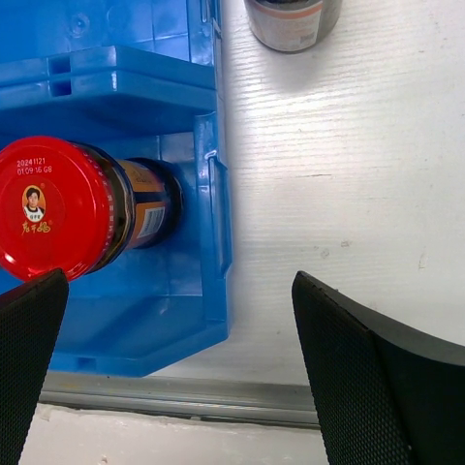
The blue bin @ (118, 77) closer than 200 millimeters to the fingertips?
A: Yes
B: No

A: Yes

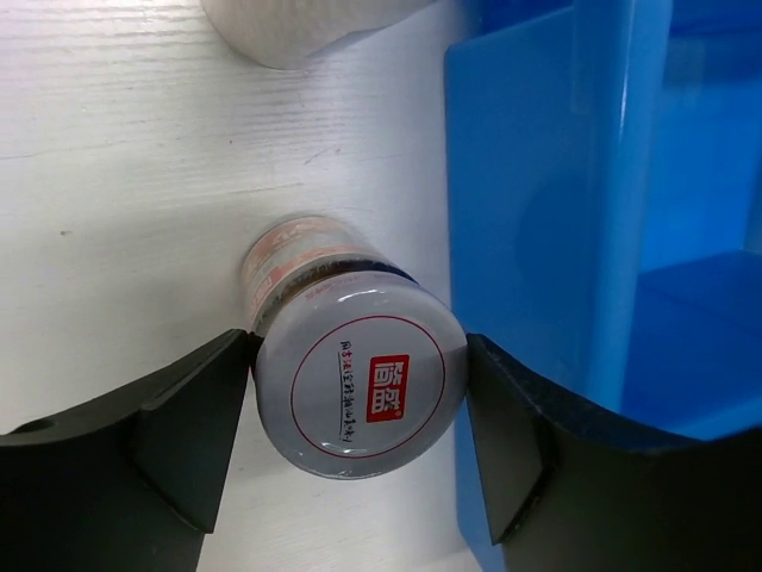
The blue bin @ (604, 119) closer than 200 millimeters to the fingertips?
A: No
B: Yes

B: Yes

